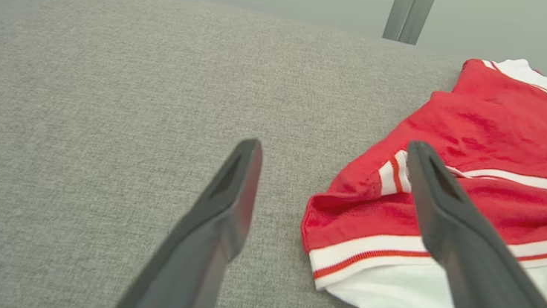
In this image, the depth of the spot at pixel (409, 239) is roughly 18.5 cm.
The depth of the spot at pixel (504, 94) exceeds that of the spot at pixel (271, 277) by 9.9 cm.
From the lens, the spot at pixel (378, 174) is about 18.4 cm away.
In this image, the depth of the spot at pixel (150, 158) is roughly 22.0 cm.
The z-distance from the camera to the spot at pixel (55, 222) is 18.8 cm.
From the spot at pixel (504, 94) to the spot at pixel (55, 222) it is 32.2 cm.
